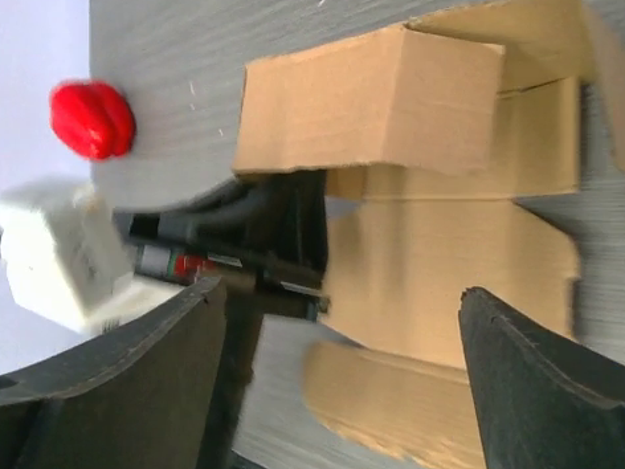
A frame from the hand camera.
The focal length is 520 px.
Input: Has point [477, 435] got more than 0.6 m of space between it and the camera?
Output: no
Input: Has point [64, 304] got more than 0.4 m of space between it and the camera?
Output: no
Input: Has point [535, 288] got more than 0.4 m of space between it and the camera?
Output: no
